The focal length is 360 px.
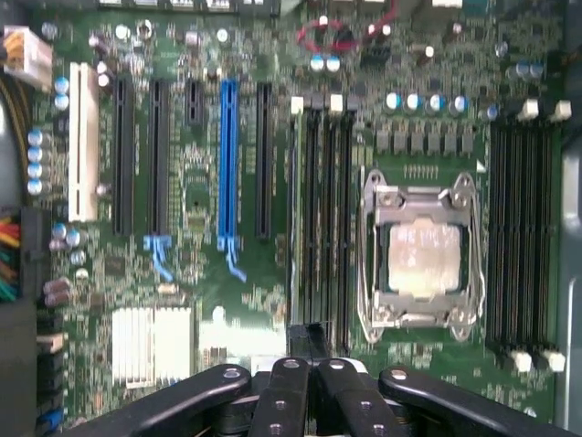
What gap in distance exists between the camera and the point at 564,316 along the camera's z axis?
22.0 centimetres

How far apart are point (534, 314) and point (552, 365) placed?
0.098 ft

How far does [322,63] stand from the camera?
0.684 ft

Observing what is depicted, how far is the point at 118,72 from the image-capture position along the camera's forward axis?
0.693ft

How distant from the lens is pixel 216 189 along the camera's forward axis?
0.703 ft

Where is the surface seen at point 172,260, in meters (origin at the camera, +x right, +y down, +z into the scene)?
(-0.070, 0.025, 0.213)

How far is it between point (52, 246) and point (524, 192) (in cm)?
28.0

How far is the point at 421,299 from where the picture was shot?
0.704 feet

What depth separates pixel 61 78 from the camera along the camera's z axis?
0.687ft

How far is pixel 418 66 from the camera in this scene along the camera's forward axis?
220mm

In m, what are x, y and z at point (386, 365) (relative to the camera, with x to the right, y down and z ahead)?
(0.059, 0.090, 0.219)

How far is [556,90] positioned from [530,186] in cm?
6.5

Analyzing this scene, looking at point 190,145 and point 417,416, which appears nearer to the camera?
point 417,416

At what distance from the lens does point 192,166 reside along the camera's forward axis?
0.701 ft

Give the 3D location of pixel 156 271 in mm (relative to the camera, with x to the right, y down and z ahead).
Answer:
(-79, 32, 212)

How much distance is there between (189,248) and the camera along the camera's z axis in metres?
0.214

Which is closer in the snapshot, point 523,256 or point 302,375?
point 302,375

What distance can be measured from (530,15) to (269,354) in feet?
0.869

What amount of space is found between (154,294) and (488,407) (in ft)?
0.594

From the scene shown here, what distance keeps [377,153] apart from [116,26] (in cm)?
17.2
